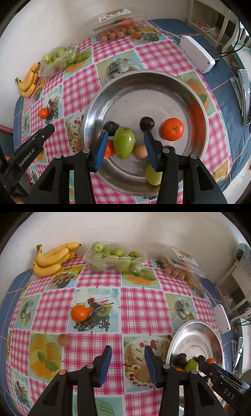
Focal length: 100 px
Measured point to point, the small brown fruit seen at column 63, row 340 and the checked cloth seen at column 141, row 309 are 18 centimetres apart.
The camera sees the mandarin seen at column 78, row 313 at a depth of 17 centimetres.
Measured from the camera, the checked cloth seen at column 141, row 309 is 22 centimetres away.
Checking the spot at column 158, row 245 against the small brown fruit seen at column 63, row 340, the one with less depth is the small brown fruit seen at column 63, row 340.
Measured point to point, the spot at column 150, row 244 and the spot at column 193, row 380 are 43 centimetres apart.
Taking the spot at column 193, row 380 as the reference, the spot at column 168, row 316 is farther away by 18 centimetres.
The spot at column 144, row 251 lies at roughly 25 centimetres from the camera.
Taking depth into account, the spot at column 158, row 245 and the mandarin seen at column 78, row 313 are 39 centimetres apart.
